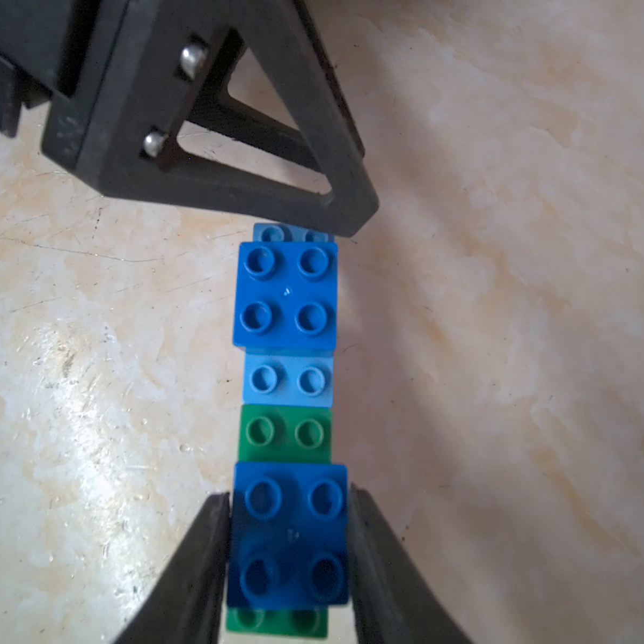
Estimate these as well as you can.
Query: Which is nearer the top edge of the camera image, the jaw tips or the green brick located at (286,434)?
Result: the green brick located at (286,434)
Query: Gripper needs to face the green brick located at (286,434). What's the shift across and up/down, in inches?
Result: left 0.0 in, up 0.5 in
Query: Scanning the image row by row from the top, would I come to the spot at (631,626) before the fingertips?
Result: no
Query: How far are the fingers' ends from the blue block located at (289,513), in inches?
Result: 0.2 in
